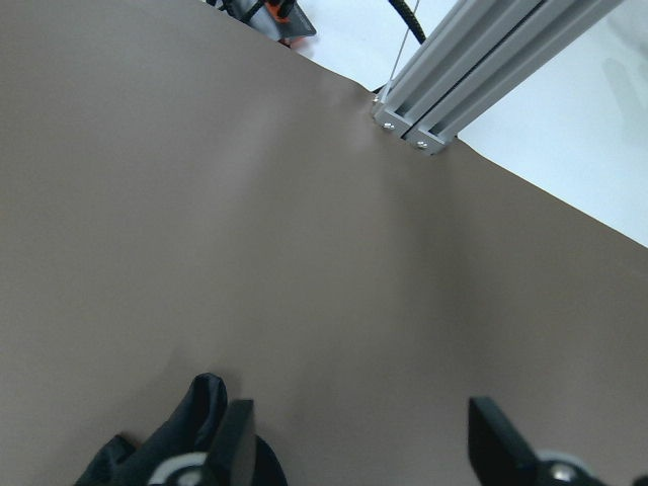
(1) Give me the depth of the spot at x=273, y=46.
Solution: roughly 365 mm
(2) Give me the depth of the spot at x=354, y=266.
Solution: roughly 325 mm
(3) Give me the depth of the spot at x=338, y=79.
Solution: roughly 368 mm
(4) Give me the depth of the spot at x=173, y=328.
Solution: roughly 280 mm
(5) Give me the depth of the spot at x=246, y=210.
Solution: roughly 316 mm
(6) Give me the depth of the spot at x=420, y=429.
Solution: roughly 305 mm
